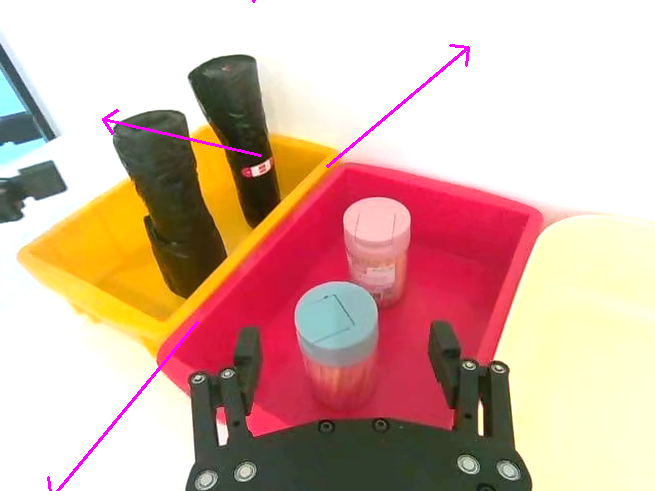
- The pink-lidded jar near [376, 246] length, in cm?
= 8.0
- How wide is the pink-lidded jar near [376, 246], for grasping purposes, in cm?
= 4.5
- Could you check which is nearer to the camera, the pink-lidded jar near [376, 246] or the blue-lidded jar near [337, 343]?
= blue-lidded jar
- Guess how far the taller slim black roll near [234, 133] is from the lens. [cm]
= 33.9
